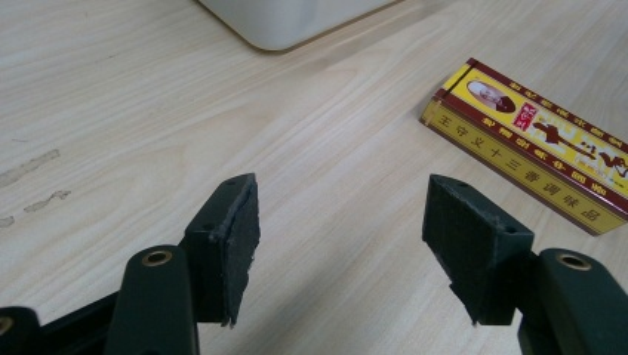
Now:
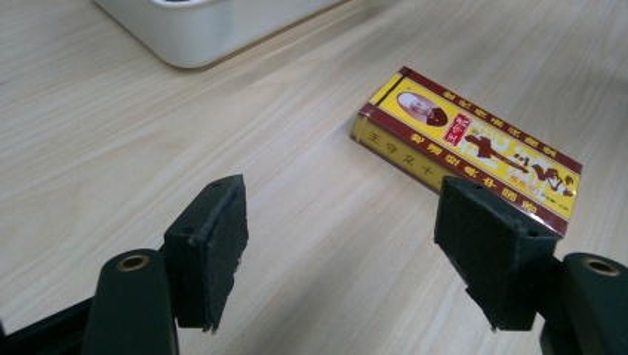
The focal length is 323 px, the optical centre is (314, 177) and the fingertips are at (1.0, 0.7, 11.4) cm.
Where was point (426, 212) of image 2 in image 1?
[493, 191]
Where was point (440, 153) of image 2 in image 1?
[511, 136]
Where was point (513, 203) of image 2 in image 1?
[581, 185]
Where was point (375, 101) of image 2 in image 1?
[447, 87]
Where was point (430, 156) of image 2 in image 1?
[501, 138]
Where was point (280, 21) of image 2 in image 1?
[351, 12]
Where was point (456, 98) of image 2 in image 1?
[522, 89]
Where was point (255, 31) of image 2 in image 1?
[330, 20]
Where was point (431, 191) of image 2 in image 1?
[496, 173]
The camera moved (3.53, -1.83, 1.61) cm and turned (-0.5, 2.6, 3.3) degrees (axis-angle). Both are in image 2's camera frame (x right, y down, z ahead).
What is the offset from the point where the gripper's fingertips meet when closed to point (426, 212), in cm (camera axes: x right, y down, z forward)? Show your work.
In image 1: (493, 191)
Lens distortion: small
Without the rotation = (493, 191) rotated by (0.5, -2.6, -3.3) degrees = (475, 178)
Parallax in x = 475 − 426 = 49 px
Pixels from centre = 475 − 314 = 161 px
Depth = (focal length × move right − pixels from centre × move ahead) / parallax = (323 × 3.53 − 161 × 1.61) / 49 = (1140.19 − 259.21) / 49 = 880.98 / 49 = 18.0 cm
Right of the camera = (x − centre x) × depth / focal length = (426 − 314) × 18.0 / 323 = 6.2 cm
Down from the camera = (y − centre y) × depth / focal length = (212 − 177) × 18.0 / 323 = 2.0 cm
From the fingertips = (right, down, depth) − fingertips = (6.2, 2.0, 18.0) − (1.0, 0.7, 11.4) = (5.2, 1.3, 6.6) cm
Would closing now pinch that exact spot? no
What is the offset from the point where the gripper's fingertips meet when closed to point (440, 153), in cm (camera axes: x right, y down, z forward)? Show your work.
In image 1: (511, 136)
Lens distortion: small
Without the rotation = (511, 136) rotated by (0.5, -2.6, -3.3) degrees = (489, 124)
Parallax in x = 489 − 440 = 49 px
Pixels from centre = 489 − 314 = 175 px
Depth = (focal length × move right − pixels from centre × move ahead) / parallax = (323 × 3.53 − 175 × 1.61) / 49 = (1140.19 − 281.75) / 49 = 858.44 / 49 = 17.5 cm
Right of the camera = (x − centre x) × depth / focal length = (440 − 314) × 17.5 / 323 = 6.8 cm
Down from the camera = (y − centre y) × depth / focal length = (153 − 177) × 17.5 / 323 = -1.3 cm
From the fingertips = (right, down, depth) − fingertips = (6.8, -1.3, 17.5) − (1.0, 0.7, 11.4) = (5.8, -2.0, 6.1) cm
Would closing now pinch that exact spot? no
